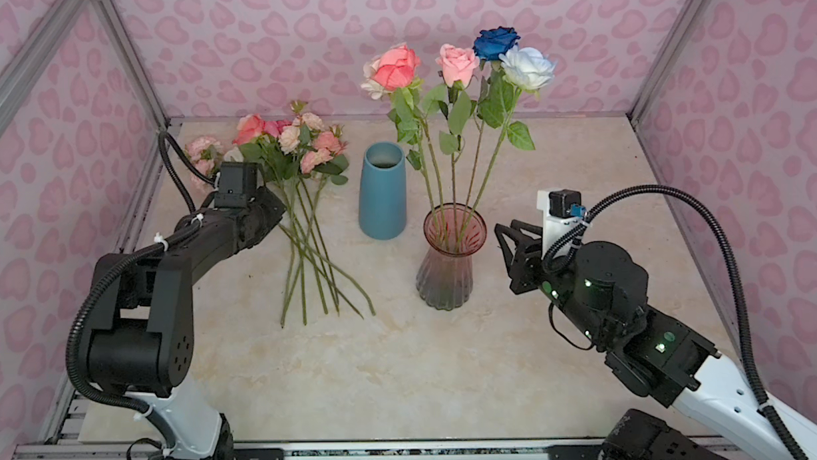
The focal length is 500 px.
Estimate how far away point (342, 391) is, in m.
0.834
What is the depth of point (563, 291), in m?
0.612
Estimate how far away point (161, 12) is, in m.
1.045
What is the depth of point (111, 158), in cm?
107.3
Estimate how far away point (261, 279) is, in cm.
96.1
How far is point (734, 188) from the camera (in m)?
0.957
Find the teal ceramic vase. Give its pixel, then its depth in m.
(382, 189), 0.912 m
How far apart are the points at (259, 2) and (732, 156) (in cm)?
98.3
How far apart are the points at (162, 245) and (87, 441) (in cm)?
48.9
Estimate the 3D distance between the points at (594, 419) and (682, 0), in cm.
83.1
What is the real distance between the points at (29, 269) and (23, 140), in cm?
21.3
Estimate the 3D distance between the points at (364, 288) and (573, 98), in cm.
70.5
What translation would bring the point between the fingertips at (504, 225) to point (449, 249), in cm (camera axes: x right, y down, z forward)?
-7.9, 3.9, 1.4
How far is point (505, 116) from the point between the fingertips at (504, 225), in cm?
16.0
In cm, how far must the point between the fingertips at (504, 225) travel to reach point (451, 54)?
26.2
